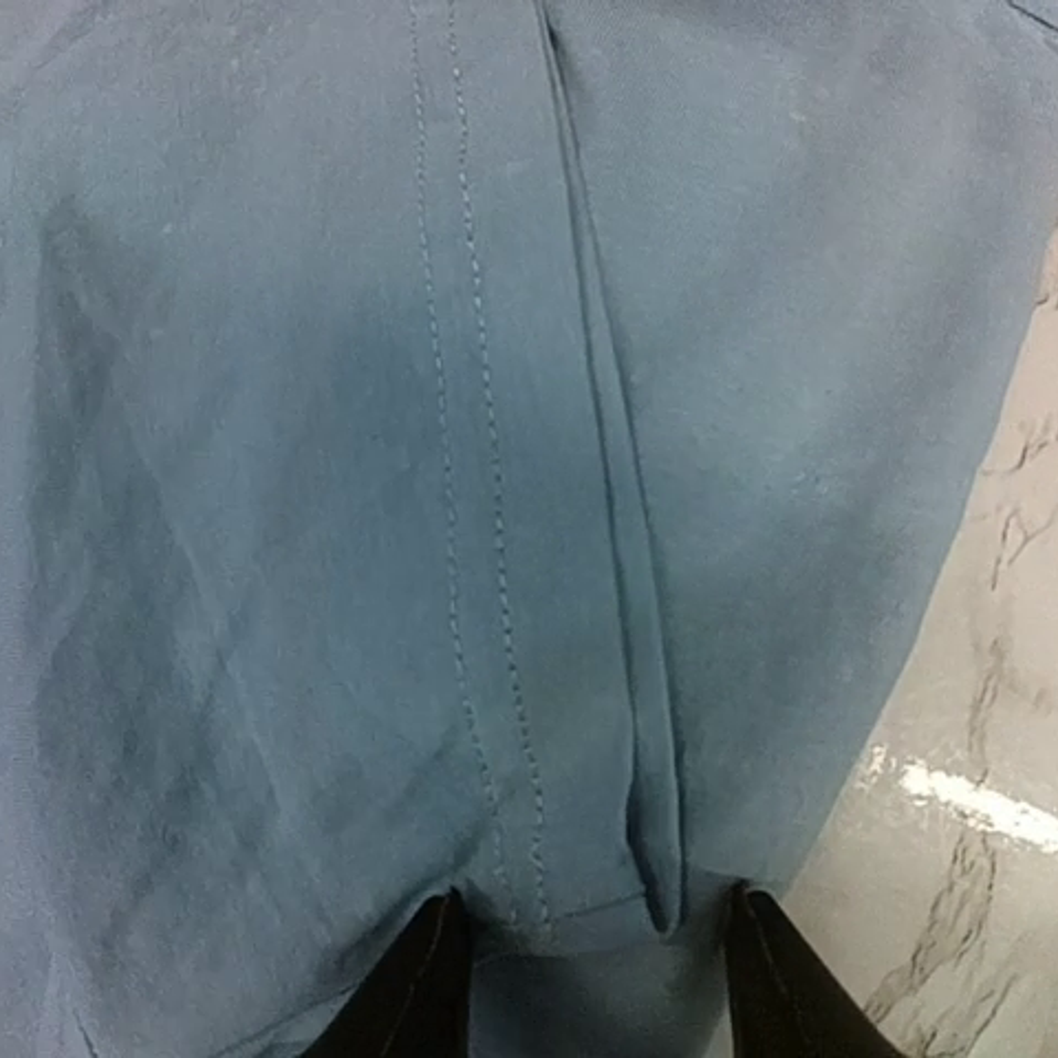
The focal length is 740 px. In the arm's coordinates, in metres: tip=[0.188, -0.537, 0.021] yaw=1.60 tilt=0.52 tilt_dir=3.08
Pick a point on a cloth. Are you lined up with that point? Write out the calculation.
Cloth: at (433, 419)
Going straight down, the gripper lands at: (598, 925)
Offset right in the image ≈ -0.021 m
Offset up in the image ≈ 0.071 m
Image right, in the arm's axes = (cos(yaw), sin(yaw)) = (cos(1.60), sin(1.60)) = (-0.029, 1.000)
Image up, in the arm's axes = (-sin(yaw), cos(yaw)) = (-1.000, -0.029)
Move = offset right × image right + offset up × image up = -0.021 × (-0.029, 1.000) + 0.071 × (-1.000, -0.029) = (-0.070, -0.023) m
Goal = tip + move = (0.188, -0.537) + (-0.070, -0.023) = (0.118, -0.560) m
Length of the move = √((-0.070)² + (-0.023)²) = 0.074 m
Lined up (within 0.02 m)? 0.074 ≥ 0.02, so no
